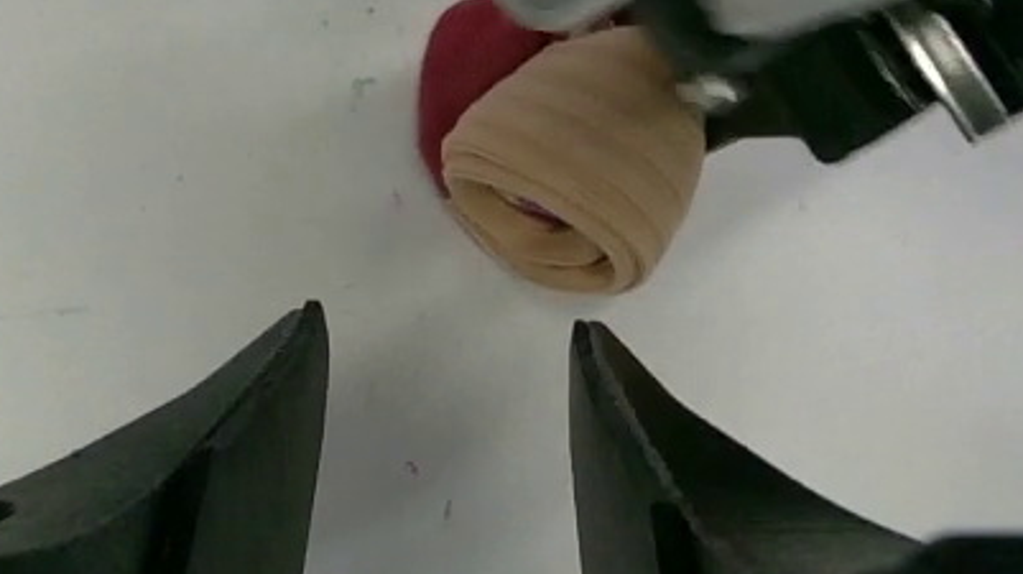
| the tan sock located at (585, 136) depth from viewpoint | 21 centimetres |
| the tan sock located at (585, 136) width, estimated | 6 centimetres |
